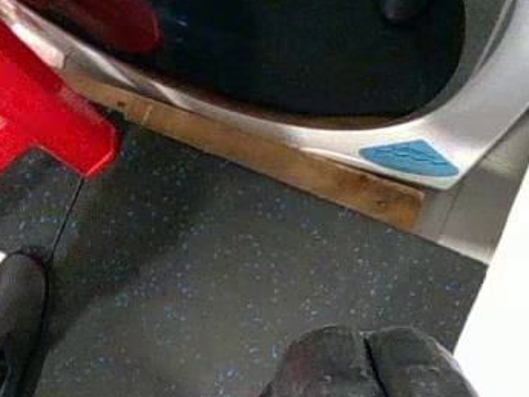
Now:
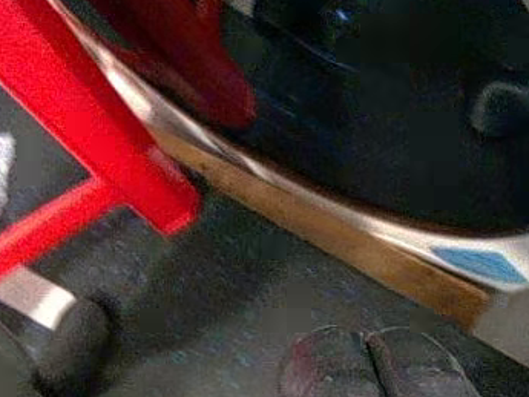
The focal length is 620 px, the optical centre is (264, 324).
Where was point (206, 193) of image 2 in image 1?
[125, 130]
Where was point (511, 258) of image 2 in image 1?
[434, 143]
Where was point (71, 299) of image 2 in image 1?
[2, 257]
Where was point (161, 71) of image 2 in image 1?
out of view
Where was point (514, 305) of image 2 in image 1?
[454, 205]
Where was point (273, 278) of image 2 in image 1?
[206, 205]
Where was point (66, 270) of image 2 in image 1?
out of view
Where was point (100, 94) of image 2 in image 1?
out of view
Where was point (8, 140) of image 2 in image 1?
out of view
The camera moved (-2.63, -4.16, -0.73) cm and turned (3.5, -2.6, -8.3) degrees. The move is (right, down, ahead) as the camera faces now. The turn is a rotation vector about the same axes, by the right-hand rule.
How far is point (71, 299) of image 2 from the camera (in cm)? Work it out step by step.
Match in image 1: (2, 257)
Lens distortion: small
Without the rotation = (2, 257) rotated by (-3.5, 2.6, 8.3) degrees = (45, 262)
Shift in y = 262 - 299 = -37 px
Pixels from centre = 262 - 324 = -62 px
Depth = (focal length × move down - pixels from centre × move ahead) / shift = (620 × (-4.16) - (-62) × (-0.73)) / (-37) = (-2579.2 - 45.26) / (-37) = -2624.46 / (-37) = 70.9 cm
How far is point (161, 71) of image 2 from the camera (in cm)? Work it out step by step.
Match in image 1: out of view, so can't triangulate
Depth ≈ 56.8 cm
